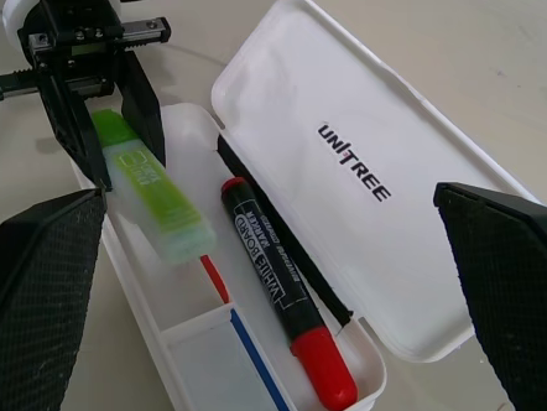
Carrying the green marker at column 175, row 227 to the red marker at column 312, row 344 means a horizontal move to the right in the frame.
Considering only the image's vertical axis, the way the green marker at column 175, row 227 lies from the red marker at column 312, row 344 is up.
